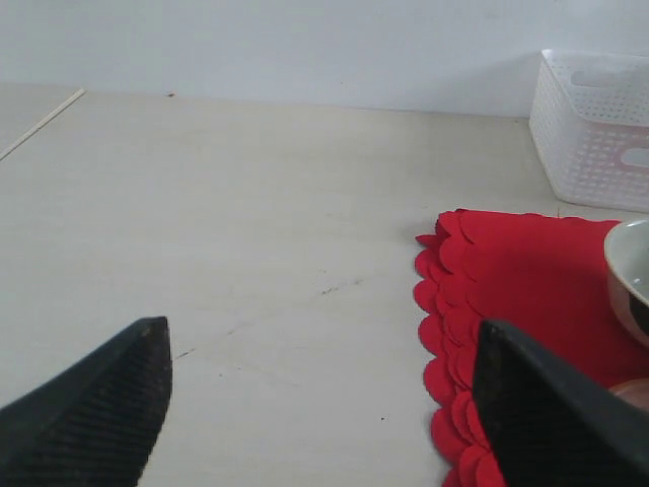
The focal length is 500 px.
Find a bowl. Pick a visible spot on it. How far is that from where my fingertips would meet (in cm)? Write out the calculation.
Where the fingertips would meet: at (329, 354), depth ≈ 12.0 cm
Bowl: at (627, 238), depth ≈ 32.6 cm
Forward = object depth - fingertip depth = 32.6 - 12.0 = 20.6 cm
Right of the fingertips ≈ 19.5 cm
Down from the fingertips ≈ -2.0 cm
Total distance = √(forward² + right² + down²) = √(20.6² + 19.5² + (-2.0)²) = 28.4 cm
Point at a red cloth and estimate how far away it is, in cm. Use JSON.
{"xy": [530, 271], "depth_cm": 35.0}
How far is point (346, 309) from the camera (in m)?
0.333
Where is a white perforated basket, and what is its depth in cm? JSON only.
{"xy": [589, 121], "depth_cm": 40.1}
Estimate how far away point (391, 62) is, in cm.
58.1
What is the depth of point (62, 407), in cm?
7.7
